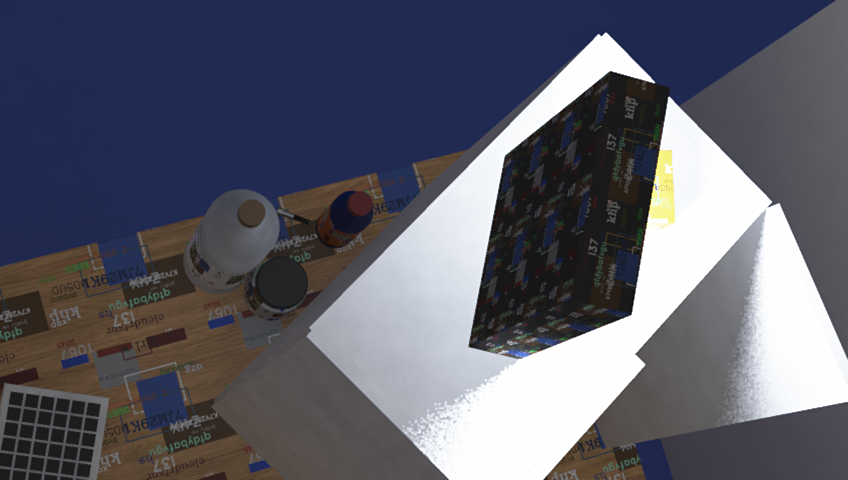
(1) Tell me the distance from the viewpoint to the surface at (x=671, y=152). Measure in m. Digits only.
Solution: 1.59
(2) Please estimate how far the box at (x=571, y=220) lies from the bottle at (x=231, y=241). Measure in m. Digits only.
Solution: 0.71
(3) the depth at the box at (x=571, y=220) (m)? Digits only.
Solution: 1.31
